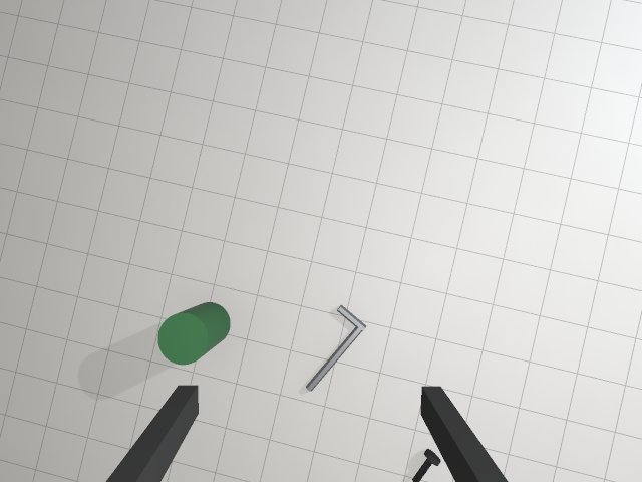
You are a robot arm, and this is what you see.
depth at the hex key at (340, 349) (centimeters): 32.0
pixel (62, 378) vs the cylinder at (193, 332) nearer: cylinder at (193, 332)
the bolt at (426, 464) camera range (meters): 0.311
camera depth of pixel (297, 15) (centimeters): 33.6
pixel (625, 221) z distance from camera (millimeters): 316
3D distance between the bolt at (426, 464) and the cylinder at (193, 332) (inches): 9.1
